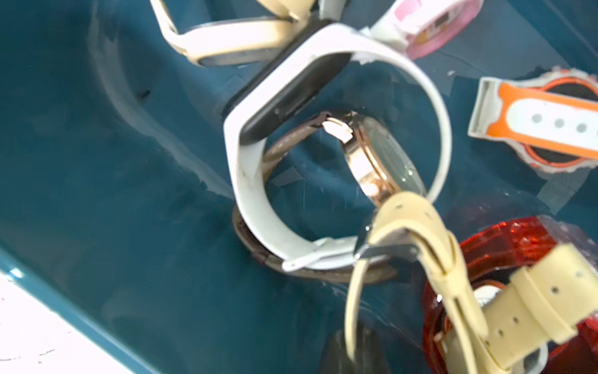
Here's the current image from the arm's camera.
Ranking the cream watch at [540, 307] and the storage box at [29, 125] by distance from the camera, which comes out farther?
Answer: The storage box
